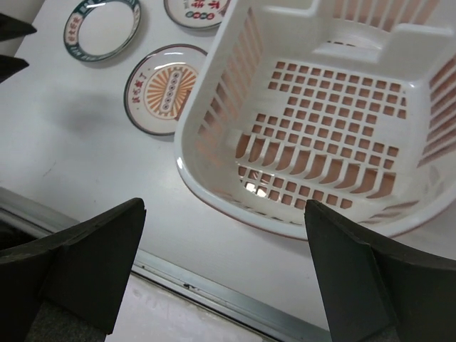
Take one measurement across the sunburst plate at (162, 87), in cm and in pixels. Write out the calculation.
True size ≈ 19.2 cm
Edges: (141, 129), (176, 44)
Size in the image = √((176 - 141)² + (129 - 44)²) = 92 px
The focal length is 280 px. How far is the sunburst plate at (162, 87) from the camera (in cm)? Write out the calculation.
Distance from the camera = focal length · true size / size in the image = 280 · 19.2 / 92 = 58.4 cm
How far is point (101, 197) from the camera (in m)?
0.53
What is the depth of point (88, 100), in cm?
60.2
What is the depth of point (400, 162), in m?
0.42
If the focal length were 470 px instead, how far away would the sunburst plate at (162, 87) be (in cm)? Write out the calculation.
Distance from the camera = focal length · true size / size in the image = 470 · 19.2 / 92 = 98.1 cm
